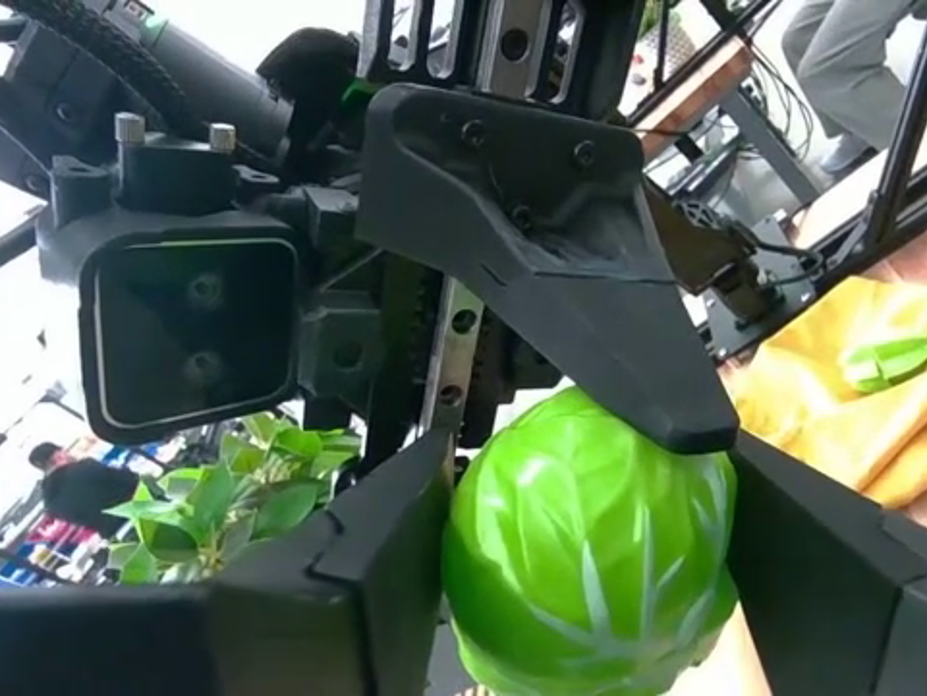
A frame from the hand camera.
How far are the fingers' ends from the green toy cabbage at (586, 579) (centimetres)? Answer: The green toy cabbage at (586, 579) lies roughly 3.2 centimetres from the fingertips.
